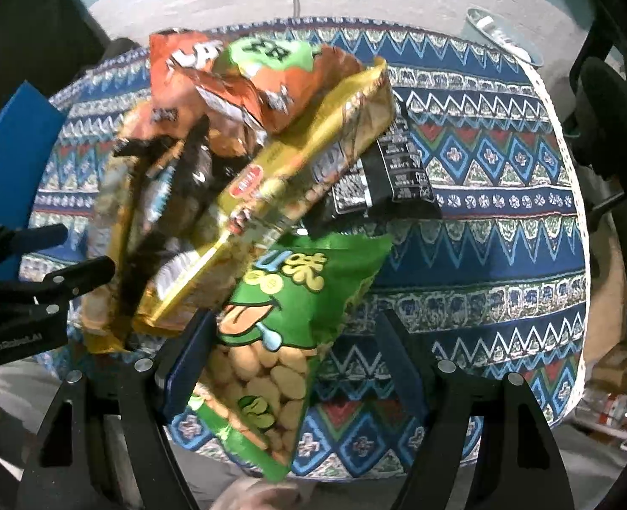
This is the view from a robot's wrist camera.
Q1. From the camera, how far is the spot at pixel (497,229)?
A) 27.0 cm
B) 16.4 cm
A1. B) 16.4 cm

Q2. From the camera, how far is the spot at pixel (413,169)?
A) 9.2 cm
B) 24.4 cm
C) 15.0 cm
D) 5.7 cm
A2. C) 15.0 cm

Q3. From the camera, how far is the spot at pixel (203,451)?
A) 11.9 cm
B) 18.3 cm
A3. A) 11.9 cm

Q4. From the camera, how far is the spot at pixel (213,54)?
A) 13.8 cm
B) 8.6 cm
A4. A) 13.8 cm

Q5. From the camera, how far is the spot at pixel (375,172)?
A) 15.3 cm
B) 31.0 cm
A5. A) 15.3 cm

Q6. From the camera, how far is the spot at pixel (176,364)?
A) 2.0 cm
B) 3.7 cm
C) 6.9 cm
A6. C) 6.9 cm

